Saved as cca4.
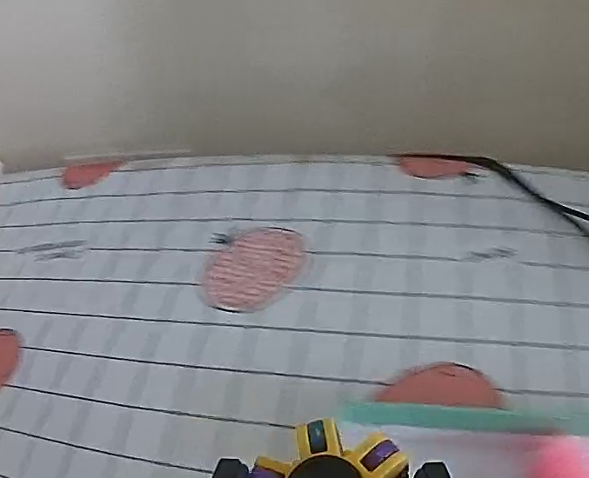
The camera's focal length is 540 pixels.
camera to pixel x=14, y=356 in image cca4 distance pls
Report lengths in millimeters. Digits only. 309
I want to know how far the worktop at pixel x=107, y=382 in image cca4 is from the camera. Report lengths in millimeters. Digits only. 283
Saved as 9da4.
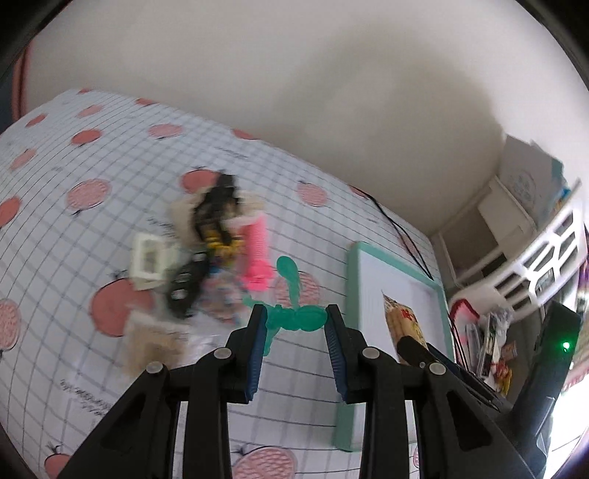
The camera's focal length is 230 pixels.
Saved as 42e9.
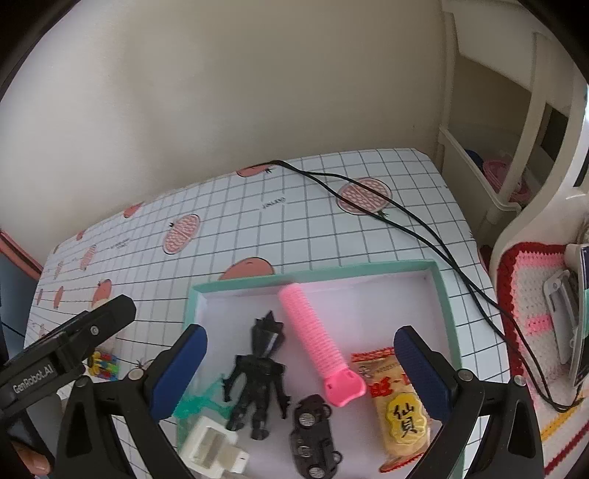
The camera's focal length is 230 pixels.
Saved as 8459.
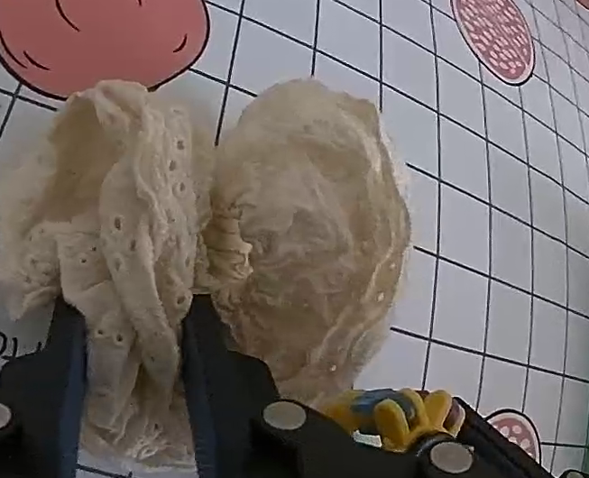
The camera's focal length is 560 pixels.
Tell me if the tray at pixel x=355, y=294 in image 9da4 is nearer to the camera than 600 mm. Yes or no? Yes
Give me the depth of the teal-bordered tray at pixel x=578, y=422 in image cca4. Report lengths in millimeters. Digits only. 197
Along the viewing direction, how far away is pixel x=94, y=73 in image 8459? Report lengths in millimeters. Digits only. 141
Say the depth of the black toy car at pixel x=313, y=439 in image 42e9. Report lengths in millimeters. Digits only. 121
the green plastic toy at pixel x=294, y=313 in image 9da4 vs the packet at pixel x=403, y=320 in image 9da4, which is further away packet
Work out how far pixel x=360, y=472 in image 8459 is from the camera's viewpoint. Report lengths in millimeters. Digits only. 76
